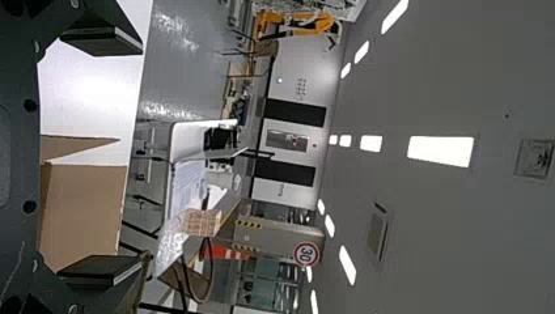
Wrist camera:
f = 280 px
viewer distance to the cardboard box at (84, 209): 0.289 m.
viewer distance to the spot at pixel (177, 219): 1.200 m.
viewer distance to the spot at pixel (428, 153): 3.148 m.
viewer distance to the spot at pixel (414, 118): 3.745 m.
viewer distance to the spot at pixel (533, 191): 1.786 m.
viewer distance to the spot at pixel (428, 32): 3.767 m.
